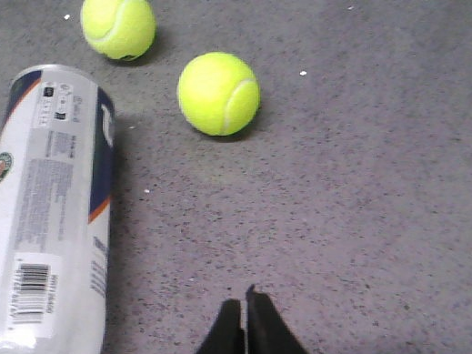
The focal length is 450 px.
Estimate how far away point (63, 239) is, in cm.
25.0
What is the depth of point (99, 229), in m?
0.275
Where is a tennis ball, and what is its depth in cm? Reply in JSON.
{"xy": [217, 91], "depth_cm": 34.6}
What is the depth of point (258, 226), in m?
0.341
